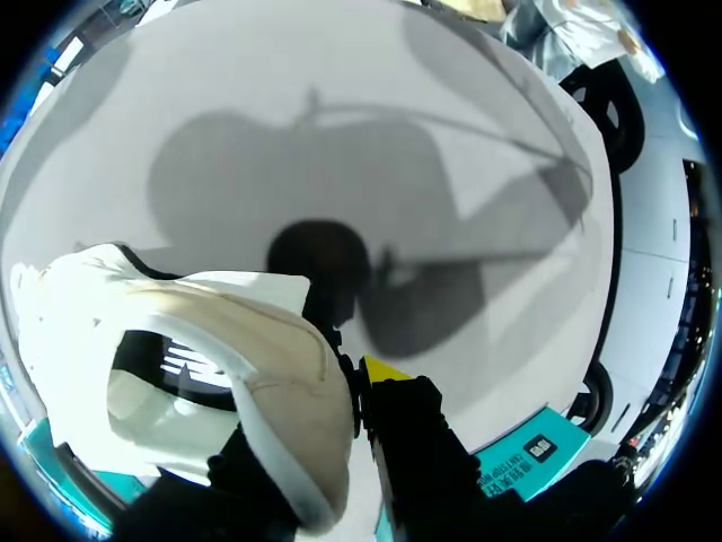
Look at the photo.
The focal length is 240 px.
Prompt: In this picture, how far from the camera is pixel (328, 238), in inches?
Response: Approximately 6.3 in

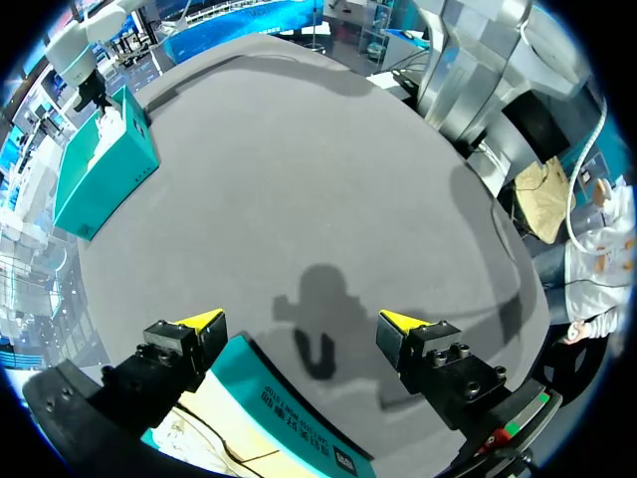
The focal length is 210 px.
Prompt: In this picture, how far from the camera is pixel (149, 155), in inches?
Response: Approximately 13.1 in

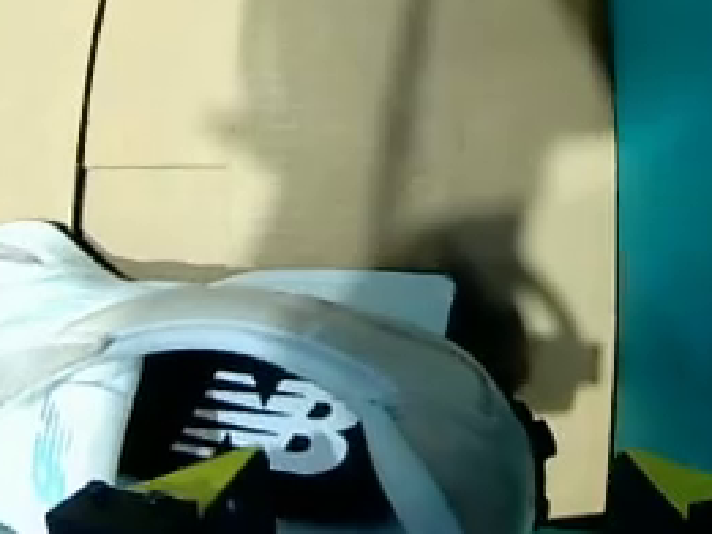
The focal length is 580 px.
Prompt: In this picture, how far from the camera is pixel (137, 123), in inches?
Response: Approximately 8.4 in

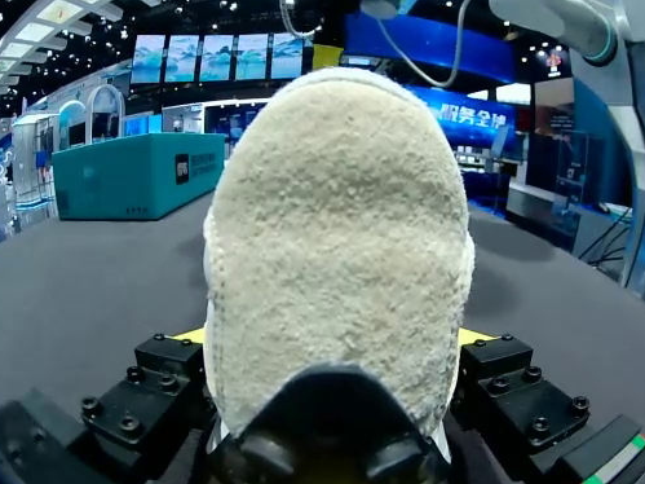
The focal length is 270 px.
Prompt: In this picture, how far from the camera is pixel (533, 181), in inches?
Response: Approximately 131.7 in

